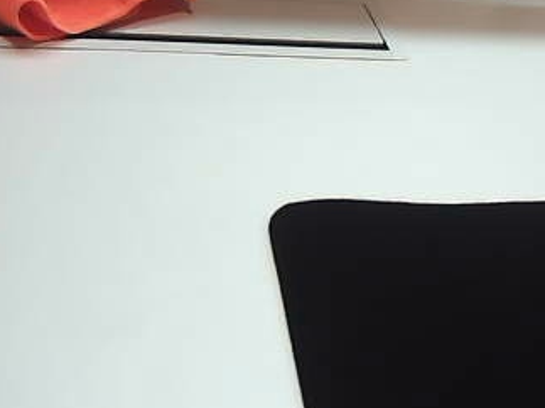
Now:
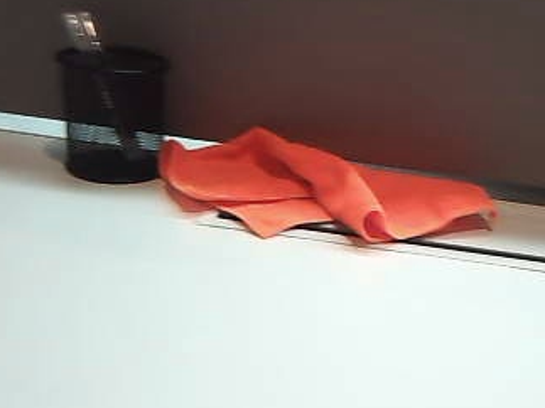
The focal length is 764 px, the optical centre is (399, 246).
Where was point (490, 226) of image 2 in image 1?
[189, 8]
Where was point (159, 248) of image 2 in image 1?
out of view
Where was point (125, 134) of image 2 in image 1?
out of view
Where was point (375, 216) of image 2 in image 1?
[35, 9]
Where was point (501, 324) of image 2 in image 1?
[198, 120]
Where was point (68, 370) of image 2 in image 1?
out of view
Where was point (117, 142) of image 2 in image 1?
out of view
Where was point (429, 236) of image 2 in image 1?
[111, 27]
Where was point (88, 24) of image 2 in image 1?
out of view
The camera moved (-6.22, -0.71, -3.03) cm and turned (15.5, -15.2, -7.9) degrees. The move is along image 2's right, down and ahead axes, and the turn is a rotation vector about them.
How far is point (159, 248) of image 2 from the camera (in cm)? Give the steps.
In image 1: out of view, so can't triangulate
Estimated depth ≈ 56.0 cm
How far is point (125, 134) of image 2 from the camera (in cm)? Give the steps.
In image 1: out of view, so can't triangulate
Estimated depth ≈ 66.0 cm
